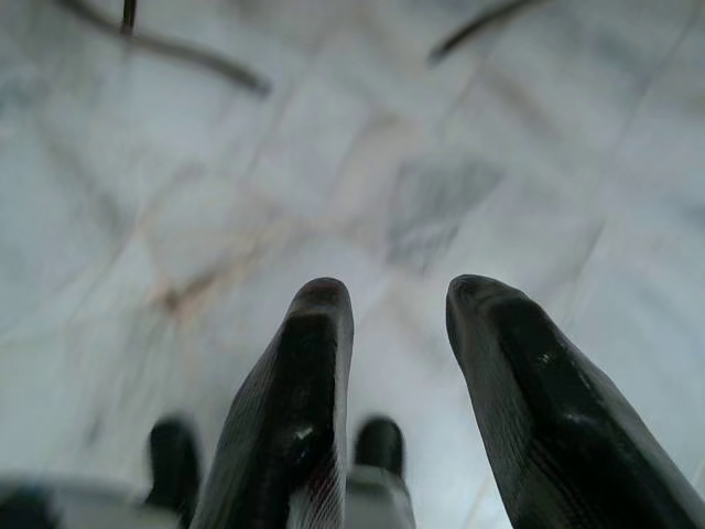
> Depth ordering question: pixel (627, 407) in front of pixel (202, 184) relative to the camera? Answer yes or no.
yes
> Q: distance between pixel (156, 161) and pixel (627, 407)? Tell me briefly.
87.7 centimetres
> More than 41 centimetres between the camera and pixel (498, 158)? Answer yes or no.
yes
> Report the depth value at pixel (156, 161). Answer in a sentence.
It's 81.7 centimetres away.
